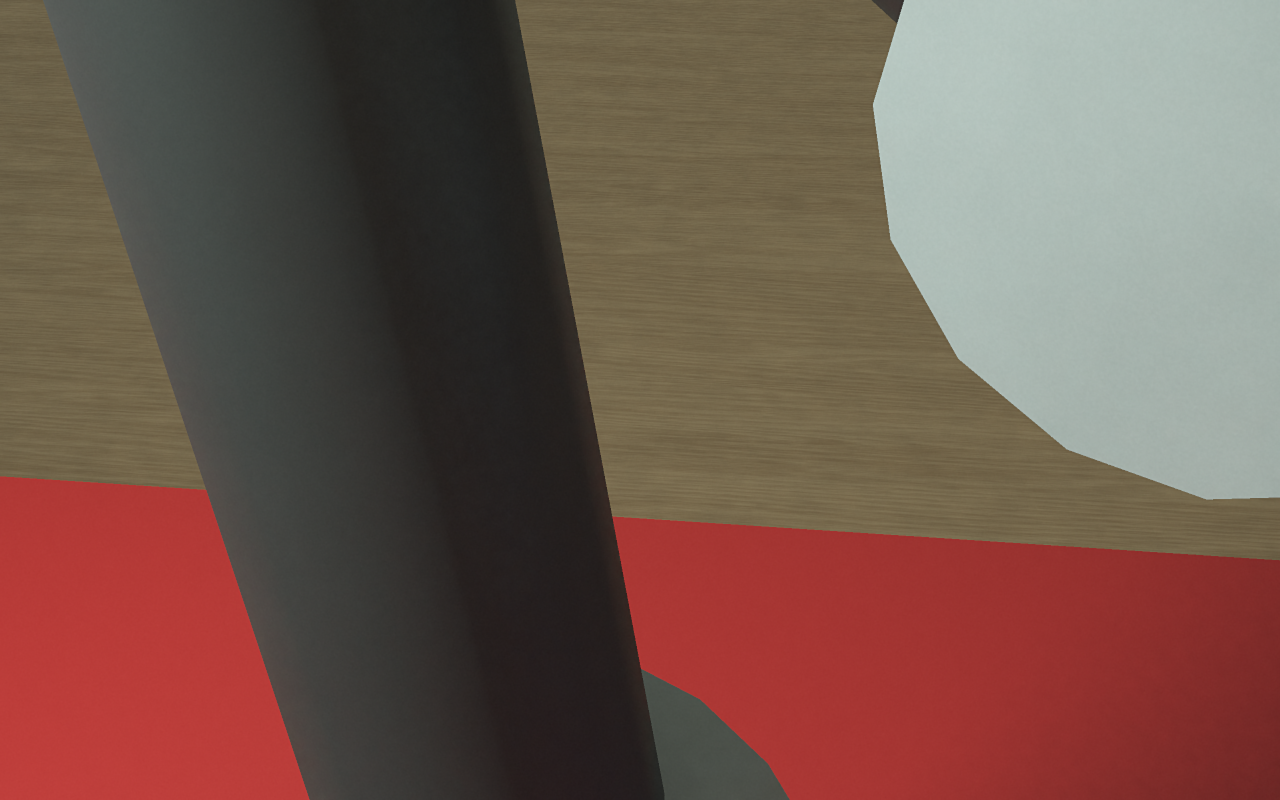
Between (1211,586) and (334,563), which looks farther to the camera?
(1211,586)

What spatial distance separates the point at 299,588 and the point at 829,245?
2.29 metres

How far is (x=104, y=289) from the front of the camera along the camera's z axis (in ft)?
7.97

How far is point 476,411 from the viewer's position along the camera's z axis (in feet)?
0.92

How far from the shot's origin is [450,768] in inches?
12.23

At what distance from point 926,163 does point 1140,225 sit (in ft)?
0.12

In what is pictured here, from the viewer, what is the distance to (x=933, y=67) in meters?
0.24

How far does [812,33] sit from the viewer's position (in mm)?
3390

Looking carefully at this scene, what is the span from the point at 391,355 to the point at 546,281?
1.47 inches

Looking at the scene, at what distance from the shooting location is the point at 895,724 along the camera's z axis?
0.66m

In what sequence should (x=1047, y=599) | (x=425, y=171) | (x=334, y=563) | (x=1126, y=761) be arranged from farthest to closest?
1. (x=1047, y=599)
2. (x=1126, y=761)
3. (x=334, y=563)
4. (x=425, y=171)

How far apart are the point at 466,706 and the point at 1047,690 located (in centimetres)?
43.9

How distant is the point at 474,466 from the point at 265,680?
0.44m

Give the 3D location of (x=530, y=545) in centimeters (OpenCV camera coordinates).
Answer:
(-2.2, 2.9, 29.8)

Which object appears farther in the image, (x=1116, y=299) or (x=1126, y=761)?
(x=1126, y=761)

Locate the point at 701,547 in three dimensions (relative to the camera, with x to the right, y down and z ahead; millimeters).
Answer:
(32, 76, 764)

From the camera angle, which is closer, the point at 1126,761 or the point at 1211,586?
the point at 1126,761

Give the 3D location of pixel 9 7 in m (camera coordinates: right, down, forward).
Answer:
(-1.524, -0.949, 3.590)

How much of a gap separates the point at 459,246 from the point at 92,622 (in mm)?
527

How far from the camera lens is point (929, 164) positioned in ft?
0.81

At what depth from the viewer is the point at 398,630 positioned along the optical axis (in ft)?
0.96

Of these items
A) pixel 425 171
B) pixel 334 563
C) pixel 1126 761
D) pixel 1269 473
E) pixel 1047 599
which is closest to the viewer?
pixel 1269 473

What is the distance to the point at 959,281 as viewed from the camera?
0.836 feet
